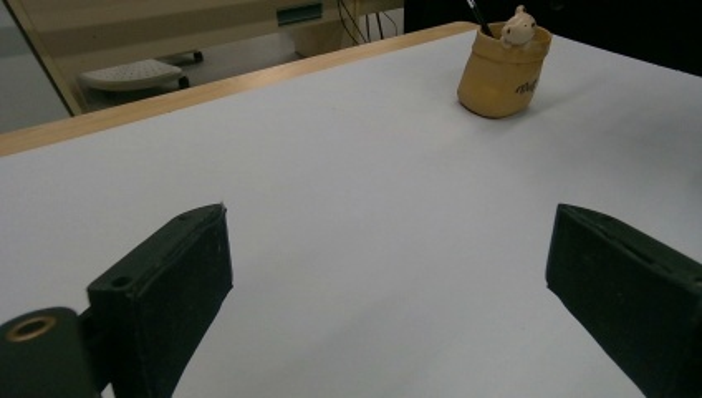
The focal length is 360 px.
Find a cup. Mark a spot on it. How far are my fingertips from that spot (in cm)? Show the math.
Where the fingertips would meet: at (382, 222), depth ≈ 11.4 cm
Cup: at (504, 67), depth ≈ 35.0 cm
Forward = object depth - fingertip depth = 35.0 - 11.4 = 23.6 cm
Right of the fingertips ≈ 14.0 cm
Down from the fingertips ≈ -13.6 cm
Straight-line distance = √(forward² + right² + down²) = √(23.6² + 14.0² + (-13.6)²) = 30.6 cm
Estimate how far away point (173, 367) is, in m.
0.069
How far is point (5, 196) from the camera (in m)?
0.286
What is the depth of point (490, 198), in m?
0.290
